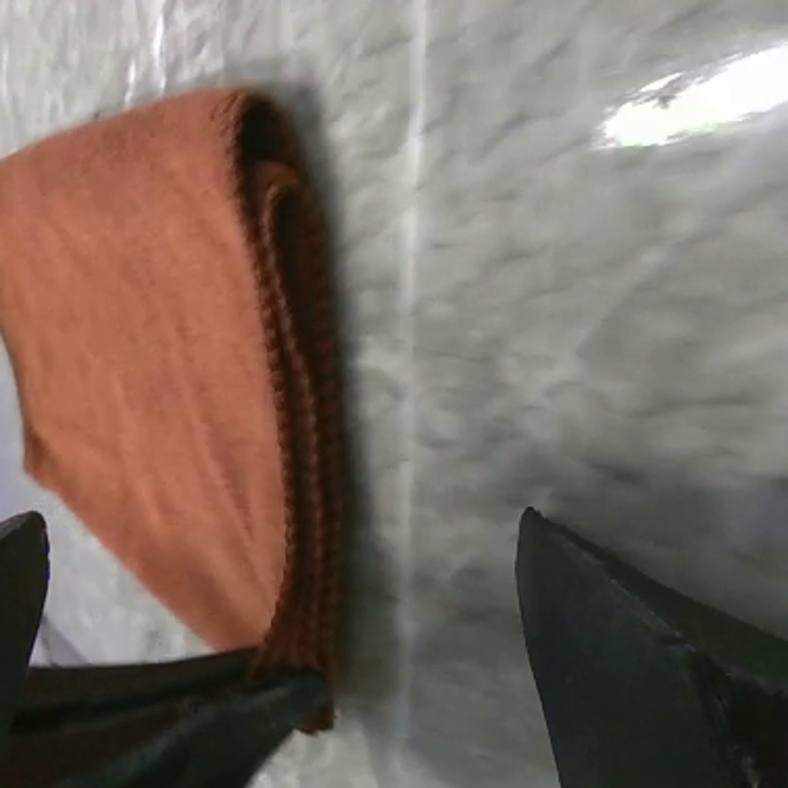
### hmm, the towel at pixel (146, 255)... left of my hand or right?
Left, as far as I can tell.

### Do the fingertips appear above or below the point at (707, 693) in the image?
In the image, the fingertips are above the point at (707, 693).

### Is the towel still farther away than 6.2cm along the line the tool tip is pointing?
Yes

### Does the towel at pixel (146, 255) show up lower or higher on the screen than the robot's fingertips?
The towel at pixel (146, 255) is higher in the shot.

